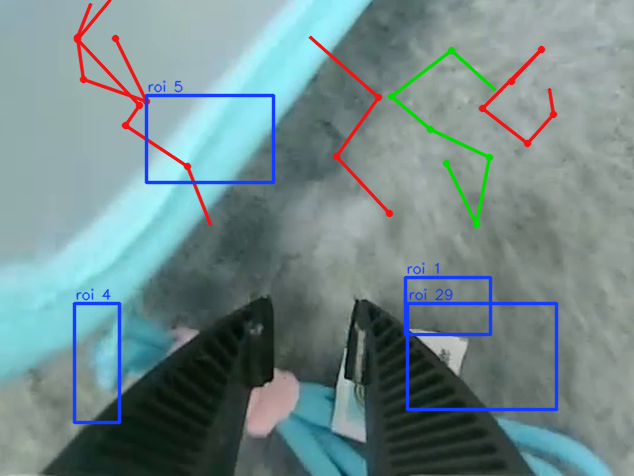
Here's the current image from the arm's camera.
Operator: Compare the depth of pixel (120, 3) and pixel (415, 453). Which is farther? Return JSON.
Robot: {"result": "pixel (120, 3)"}
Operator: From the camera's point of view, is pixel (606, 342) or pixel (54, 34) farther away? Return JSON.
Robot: {"result": "pixel (606, 342)"}
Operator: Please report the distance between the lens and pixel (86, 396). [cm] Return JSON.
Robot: {"result_cm": 12.3}
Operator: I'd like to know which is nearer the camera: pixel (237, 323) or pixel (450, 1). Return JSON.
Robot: {"result": "pixel (237, 323)"}
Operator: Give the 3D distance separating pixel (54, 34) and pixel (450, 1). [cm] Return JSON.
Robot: {"result_cm": 10.8}
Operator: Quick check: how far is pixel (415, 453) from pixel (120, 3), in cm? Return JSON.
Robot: {"result_cm": 12.4}
